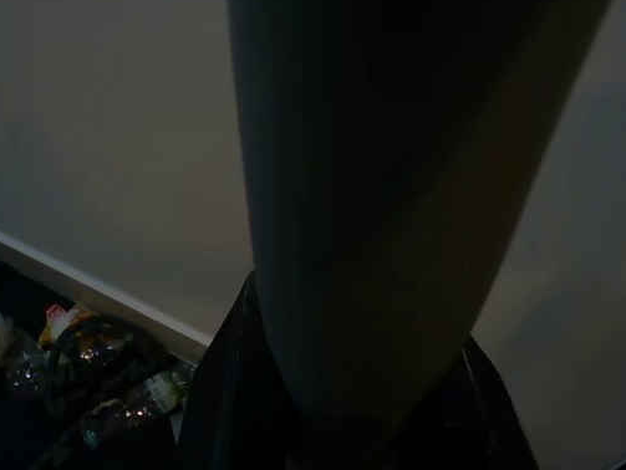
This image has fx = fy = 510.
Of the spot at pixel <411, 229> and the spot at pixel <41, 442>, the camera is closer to the spot at pixel <411, 229>.
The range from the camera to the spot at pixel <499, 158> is 0.054m.
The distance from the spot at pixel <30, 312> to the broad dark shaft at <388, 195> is 0.834m.
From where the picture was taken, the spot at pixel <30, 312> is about 0.752m away.
